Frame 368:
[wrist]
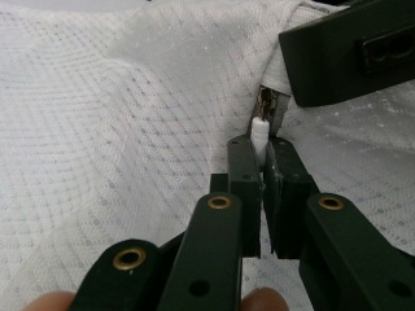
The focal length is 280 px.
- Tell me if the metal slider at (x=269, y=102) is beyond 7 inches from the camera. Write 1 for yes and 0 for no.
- 0
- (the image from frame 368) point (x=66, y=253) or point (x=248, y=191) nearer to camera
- point (x=248, y=191)
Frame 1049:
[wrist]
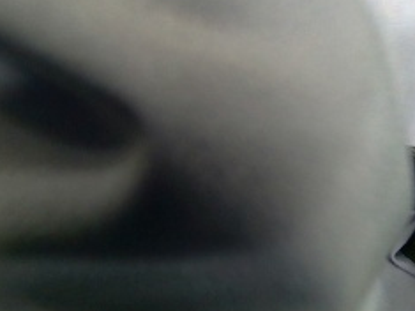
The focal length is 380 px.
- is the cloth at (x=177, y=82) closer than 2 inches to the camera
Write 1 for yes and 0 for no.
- 0
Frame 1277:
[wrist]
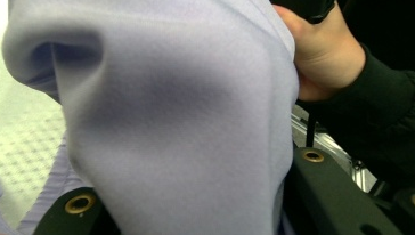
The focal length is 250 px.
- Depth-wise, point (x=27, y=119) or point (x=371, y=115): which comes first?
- point (x=27, y=119)
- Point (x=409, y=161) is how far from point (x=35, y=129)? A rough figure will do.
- 13 inches
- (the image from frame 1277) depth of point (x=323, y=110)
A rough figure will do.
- 9 inches
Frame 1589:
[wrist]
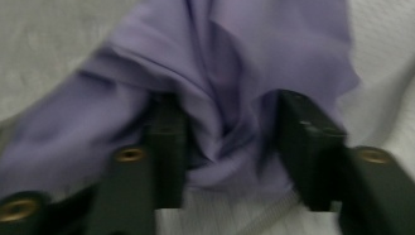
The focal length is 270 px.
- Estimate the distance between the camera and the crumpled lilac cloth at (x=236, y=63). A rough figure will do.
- 4 inches
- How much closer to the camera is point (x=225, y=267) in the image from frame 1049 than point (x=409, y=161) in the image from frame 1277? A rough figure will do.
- 5 inches
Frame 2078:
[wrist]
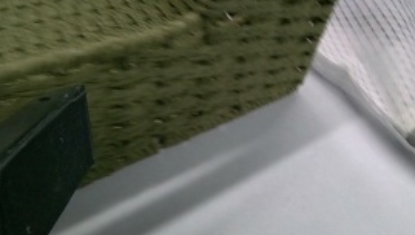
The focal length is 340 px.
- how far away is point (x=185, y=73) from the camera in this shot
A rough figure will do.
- 6 inches
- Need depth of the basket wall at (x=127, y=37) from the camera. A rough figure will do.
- 5 inches
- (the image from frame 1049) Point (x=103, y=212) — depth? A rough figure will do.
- 4 inches
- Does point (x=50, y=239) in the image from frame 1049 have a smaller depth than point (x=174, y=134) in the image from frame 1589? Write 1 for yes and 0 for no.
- 0
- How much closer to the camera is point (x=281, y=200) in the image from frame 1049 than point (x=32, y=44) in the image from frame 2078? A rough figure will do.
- 4 inches
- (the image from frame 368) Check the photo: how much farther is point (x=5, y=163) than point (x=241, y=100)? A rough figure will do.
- 2 inches
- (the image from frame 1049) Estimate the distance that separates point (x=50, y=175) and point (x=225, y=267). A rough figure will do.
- 2 inches
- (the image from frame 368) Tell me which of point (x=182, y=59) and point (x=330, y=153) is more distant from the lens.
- point (x=182, y=59)
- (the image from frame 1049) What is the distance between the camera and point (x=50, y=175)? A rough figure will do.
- 4 inches
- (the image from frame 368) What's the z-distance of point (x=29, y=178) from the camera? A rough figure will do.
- 6 inches
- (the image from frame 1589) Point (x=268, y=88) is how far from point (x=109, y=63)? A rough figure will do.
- 2 inches
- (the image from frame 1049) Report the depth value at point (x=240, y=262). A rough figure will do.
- 5 inches
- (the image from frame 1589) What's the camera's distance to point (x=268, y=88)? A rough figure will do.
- 4 inches
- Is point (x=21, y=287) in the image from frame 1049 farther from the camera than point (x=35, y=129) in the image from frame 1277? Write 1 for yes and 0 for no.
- 0
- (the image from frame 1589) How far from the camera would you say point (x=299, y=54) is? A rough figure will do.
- 4 inches
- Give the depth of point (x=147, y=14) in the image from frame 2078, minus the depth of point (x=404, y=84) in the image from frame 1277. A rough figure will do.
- 2 inches
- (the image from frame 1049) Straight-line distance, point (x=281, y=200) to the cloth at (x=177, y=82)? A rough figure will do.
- 2 inches
